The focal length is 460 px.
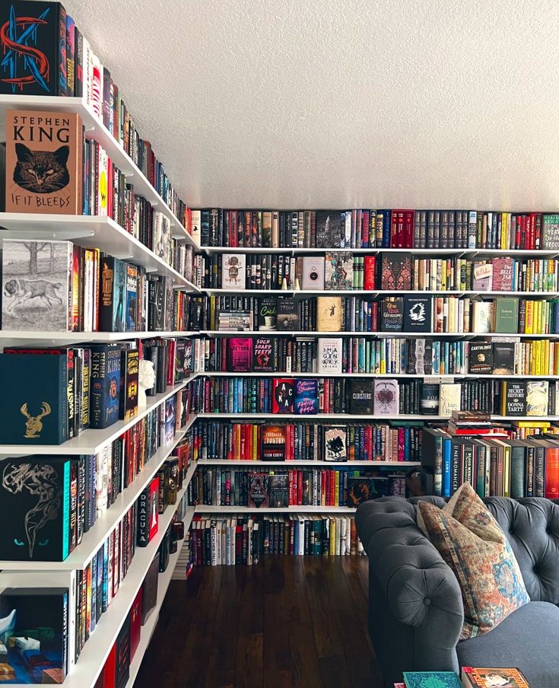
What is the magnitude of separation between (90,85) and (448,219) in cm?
264

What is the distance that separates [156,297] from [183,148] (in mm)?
761

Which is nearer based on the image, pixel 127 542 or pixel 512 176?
pixel 127 542

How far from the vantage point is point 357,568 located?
10.5ft

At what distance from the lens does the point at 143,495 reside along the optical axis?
1.94 metres

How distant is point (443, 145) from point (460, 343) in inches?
63.9

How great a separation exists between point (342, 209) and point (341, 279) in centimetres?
51

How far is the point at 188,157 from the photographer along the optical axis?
2398 millimetres

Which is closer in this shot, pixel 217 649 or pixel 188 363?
pixel 217 649

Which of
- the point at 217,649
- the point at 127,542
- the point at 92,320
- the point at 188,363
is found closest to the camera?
the point at 92,320

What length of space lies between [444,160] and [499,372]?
169 cm

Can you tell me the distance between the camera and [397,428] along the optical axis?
11.1 ft

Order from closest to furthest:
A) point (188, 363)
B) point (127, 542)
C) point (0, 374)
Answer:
point (0, 374) → point (127, 542) → point (188, 363)

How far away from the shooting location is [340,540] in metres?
3.39

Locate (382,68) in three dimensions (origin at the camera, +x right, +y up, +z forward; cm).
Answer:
(35, 95, 158)

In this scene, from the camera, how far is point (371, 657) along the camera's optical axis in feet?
7.61

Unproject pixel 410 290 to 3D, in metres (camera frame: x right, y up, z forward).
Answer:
(0.95, 0.39, 3.36)

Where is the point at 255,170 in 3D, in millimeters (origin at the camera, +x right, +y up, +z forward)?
(-131, 963, 2566)

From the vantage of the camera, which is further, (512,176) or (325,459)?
(325,459)

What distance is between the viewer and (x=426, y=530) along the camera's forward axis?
2.02m

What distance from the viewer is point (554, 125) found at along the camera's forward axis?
2.00m

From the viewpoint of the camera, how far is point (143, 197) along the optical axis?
2113mm

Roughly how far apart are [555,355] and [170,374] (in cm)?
275
